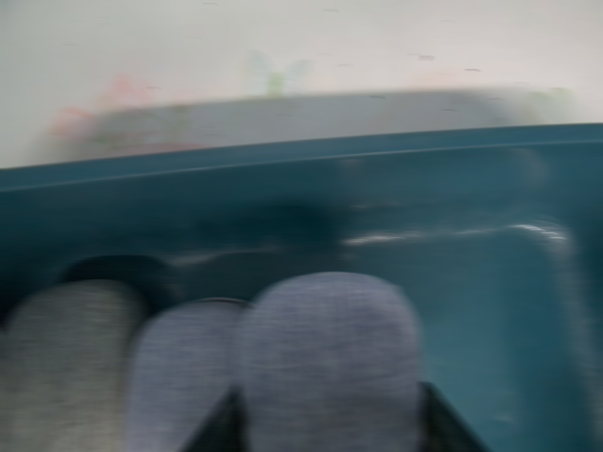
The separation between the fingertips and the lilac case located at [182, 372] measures 2.4 inches.
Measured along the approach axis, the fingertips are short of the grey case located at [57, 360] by 0.5 inches.
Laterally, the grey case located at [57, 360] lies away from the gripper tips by 4.7 inches left.
